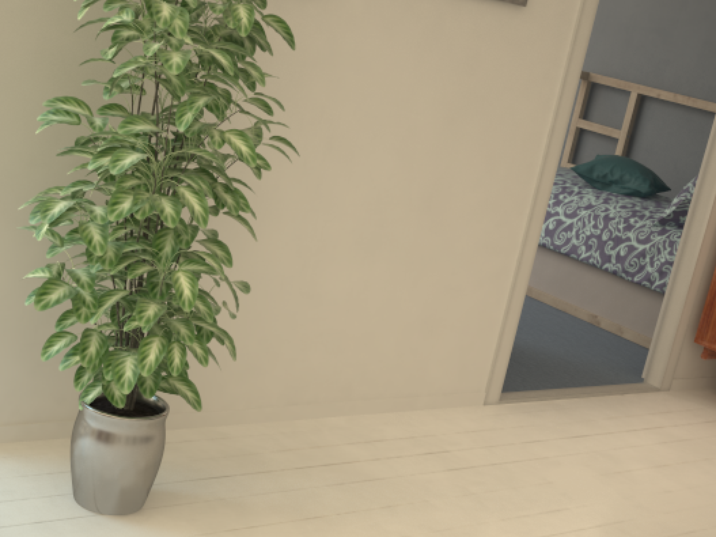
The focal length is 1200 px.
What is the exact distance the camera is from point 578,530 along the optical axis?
285 centimetres

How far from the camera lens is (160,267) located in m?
2.29

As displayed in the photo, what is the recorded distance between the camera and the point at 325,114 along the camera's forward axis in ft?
9.76

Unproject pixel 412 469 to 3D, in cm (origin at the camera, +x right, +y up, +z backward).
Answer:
(14, -51, -302)

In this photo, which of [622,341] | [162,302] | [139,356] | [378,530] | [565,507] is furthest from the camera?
[622,341]

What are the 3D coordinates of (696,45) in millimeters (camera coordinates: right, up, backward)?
(1611, 1058, -5756)

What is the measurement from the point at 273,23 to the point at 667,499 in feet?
5.57

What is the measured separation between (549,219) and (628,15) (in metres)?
1.44

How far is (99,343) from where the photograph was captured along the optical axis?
7.55 feet

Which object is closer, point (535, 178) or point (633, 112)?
point (535, 178)

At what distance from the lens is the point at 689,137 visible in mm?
5769

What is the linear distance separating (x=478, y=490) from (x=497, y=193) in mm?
894

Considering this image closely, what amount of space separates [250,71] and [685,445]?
2.09m

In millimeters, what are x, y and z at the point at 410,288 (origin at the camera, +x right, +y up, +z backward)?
(147, -57, -3332)

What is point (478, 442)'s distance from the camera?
3325 millimetres

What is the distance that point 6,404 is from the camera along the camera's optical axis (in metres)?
2.67

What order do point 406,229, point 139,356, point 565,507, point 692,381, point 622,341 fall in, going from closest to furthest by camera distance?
1. point 139,356
2. point 565,507
3. point 406,229
4. point 692,381
5. point 622,341

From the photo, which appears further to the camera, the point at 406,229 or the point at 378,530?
the point at 406,229

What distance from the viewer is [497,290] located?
355cm

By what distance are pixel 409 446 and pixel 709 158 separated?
164cm

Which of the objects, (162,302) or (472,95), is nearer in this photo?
(162,302)

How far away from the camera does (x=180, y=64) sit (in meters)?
2.09

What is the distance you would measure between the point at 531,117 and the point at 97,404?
1563mm
